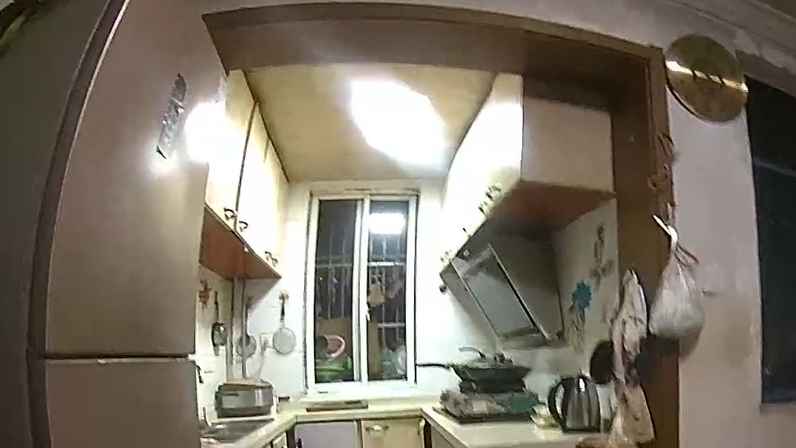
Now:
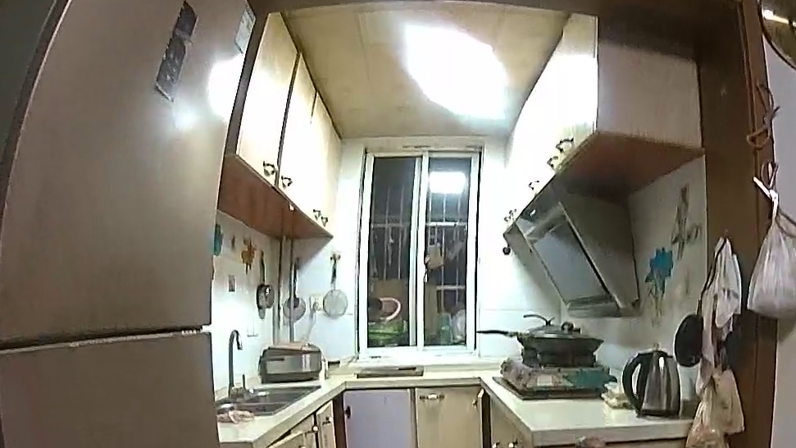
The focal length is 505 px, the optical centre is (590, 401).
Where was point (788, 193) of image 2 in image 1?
[685, 228]
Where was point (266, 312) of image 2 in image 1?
[220, 349]
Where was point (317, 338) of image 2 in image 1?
[268, 374]
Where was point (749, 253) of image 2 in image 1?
[652, 283]
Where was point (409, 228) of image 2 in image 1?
[352, 268]
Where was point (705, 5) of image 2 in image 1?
[616, 61]
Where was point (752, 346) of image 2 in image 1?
[658, 365]
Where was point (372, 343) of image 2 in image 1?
[319, 379]
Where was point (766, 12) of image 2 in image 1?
[671, 64]
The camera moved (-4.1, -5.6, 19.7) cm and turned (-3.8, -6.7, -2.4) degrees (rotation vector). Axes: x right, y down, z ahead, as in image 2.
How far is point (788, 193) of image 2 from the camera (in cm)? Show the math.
Same point in image 1: (685, 228)
Lens distortion: too large to triangulate
Estimated depth ≈ 122.1 cm
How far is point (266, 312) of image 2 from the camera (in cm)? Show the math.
Same point in image 1: (220, 349)
Lens distortion: too large to triangulate
Estimated depth ≈ 246.5 cm
